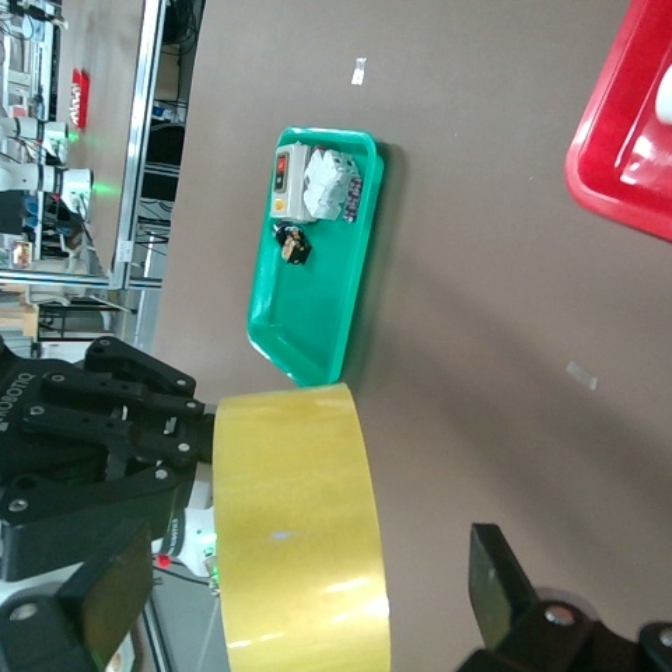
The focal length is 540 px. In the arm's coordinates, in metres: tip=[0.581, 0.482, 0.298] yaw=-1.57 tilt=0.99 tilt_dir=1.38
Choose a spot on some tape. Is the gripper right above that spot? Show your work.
Tape: at (300, 525)
Where the gripper would land: (316, 535)
Error right in the image ≈ 0.007 m (measured parallel to the ground, though from here the point appears left of the landing spot)
Error up in the image ≈ 0.006 m
Image right, in the arm's axes = (cos(yaw), sin(yaw)) = (cos(-1.57), sin(-1.57)) = (0.001, -1.000)
Image up, in the arm's axes = (-sin(yaw), cos(yaw)) = (1.000, 0.001)
Move = error right × image right + error up × image up = 0.007 × (0.001, -1.000) + 0.006 × (1.000, 0.001) = (0.006, -0.007) m
Goal = tip + move = (0.581, 0.482) + (0.006, -0.007) = (0.587, 0.475) m
Length of the move = √(0.006² + (-0.007)²) = 0.009 m
Lined up (within 0.02 m)? 0.009 < 0.02, so yes
